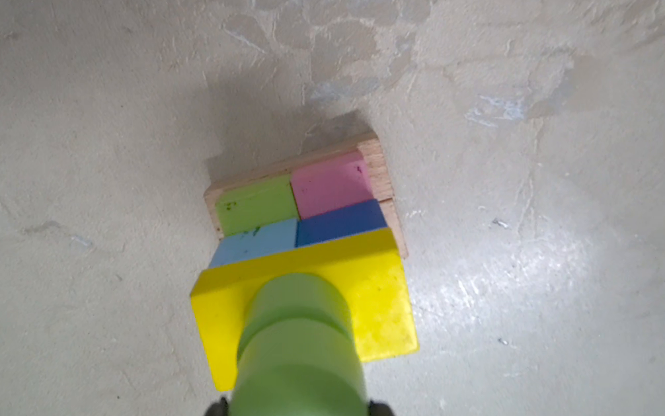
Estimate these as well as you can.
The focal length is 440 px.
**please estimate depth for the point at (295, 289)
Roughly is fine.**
Along the camera's viewing axis, the point at (295, 289) is 0.12 m out.

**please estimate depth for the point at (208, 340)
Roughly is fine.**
Along the camera's viewing axis, the point at (208, 340) is 0.13 m out.

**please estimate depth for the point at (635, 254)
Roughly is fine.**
Along the camera's viewing axis, the point at (635, 254) is 0.21 m out.

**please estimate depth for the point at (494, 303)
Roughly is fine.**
Along the camera's viewing axis, the point at (494, 303) is 0.22 m out.

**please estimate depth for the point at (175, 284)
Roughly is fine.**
Along the camera's viewing axis, the point at (175, 284) is 0.21 m out.

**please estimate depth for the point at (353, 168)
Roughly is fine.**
Along the camera's viewing axis, the point at (353, 168) is 0.16 m out.

